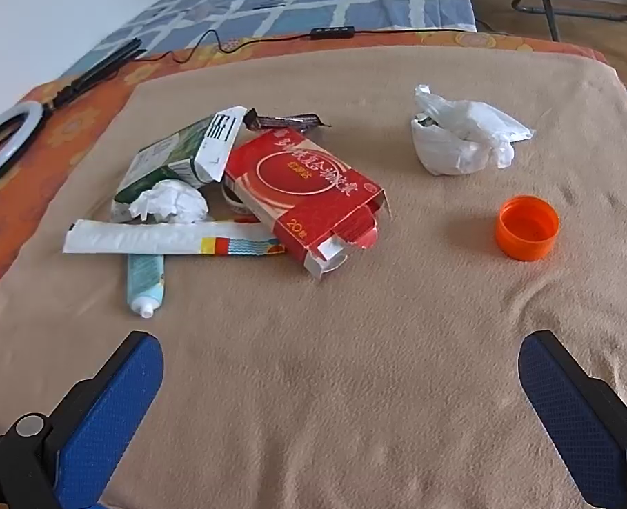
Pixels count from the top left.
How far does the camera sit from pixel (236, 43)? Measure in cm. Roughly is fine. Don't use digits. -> Sixty-four centimetres.
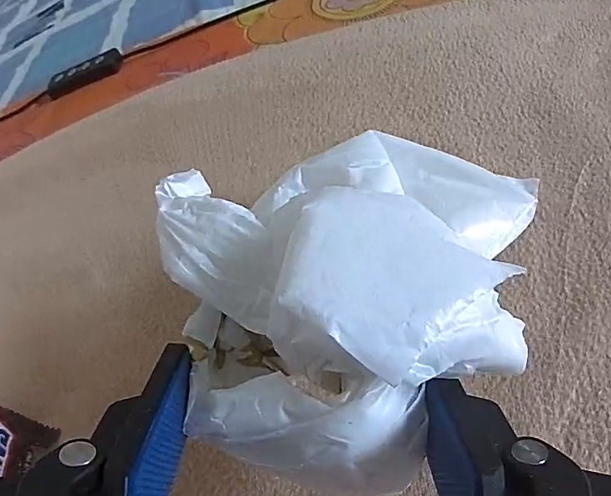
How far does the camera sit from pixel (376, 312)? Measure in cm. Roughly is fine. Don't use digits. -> Nine centimetres.
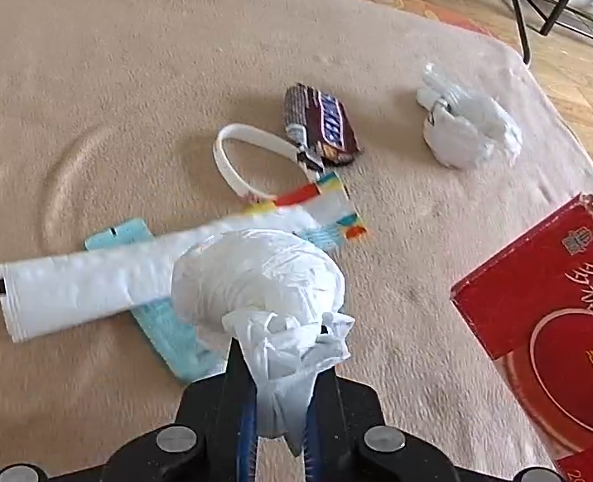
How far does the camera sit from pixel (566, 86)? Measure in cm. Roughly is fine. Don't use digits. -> One hundred thirty-nine centimetres.
